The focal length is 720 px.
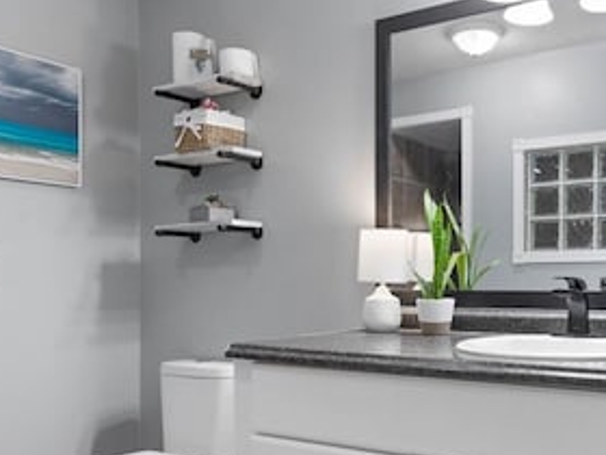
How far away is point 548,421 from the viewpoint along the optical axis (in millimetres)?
1221

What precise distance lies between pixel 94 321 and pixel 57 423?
0.39m

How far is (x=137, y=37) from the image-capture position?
10.2 feet

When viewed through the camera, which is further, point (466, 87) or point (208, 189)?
point (208, 189)

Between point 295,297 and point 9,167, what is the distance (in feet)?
3.49

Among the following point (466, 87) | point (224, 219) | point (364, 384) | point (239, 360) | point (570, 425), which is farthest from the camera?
point (224, 219)

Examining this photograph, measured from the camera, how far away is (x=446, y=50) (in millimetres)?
2144

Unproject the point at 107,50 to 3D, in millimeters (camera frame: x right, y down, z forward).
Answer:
(-731, -677, 3009)

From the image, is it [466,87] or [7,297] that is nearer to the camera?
[466,87]

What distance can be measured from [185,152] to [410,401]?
1519mm

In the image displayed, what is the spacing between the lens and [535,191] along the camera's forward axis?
1916 millimetres

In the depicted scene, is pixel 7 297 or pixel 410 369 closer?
pixel 410 369

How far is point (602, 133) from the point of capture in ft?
5.87

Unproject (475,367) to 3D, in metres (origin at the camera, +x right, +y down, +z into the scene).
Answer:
(0.33, 0.26, 1.31)

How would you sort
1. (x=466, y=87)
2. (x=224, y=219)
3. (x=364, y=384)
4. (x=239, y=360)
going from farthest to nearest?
(x=224, y=219)
(x=466, y=87)
(x=239, y=360)
(x=364, y=384)

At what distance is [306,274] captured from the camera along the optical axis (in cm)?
249

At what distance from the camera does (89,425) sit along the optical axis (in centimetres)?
287

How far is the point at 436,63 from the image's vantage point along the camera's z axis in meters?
2.17

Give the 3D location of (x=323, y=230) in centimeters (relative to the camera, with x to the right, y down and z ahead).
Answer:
(8, 1, 245)

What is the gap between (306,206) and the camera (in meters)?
2.51

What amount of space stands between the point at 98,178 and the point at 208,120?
0.60 metres

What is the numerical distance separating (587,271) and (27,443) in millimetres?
2022

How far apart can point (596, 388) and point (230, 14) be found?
2084 mm
